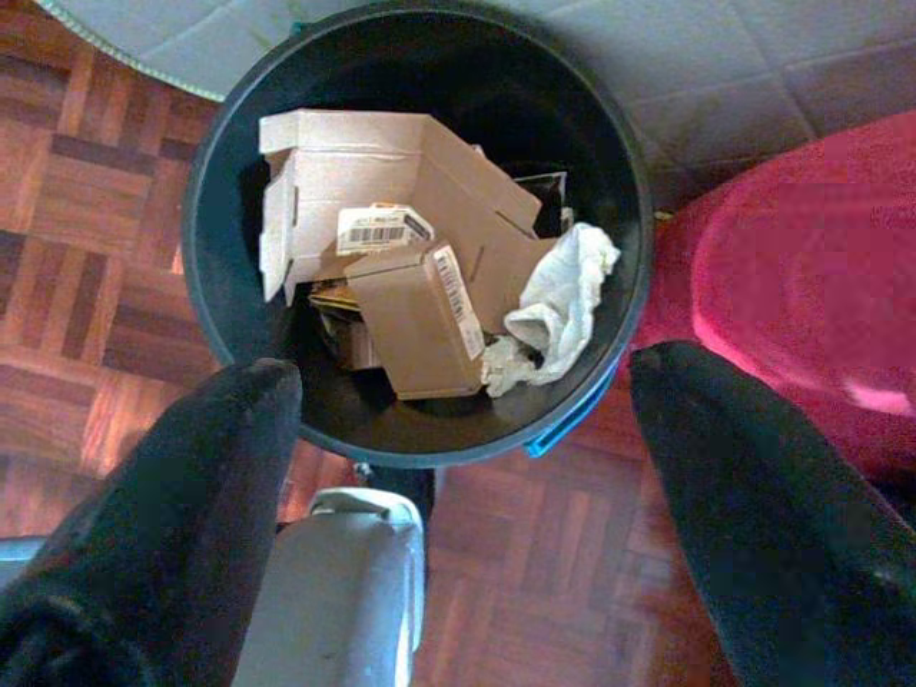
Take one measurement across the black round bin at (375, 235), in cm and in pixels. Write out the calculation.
Physical size: about 27.7 cm
Opposite edges: (183, 235), (650, 235)
Size in the image = 650 - 183 = 467 px
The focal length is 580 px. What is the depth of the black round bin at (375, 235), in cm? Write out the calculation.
Depth = focal length * physical size / size in the image = 580 * 27.7 / 467 = 34.4 cm
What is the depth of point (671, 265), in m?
0.363
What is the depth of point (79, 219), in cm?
64.7
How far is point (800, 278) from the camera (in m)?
0.254
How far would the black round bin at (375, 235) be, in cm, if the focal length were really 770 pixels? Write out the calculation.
Depth = focal length * physical size / size in the image = 770 * 27.7 / 467 = 45.7 cm
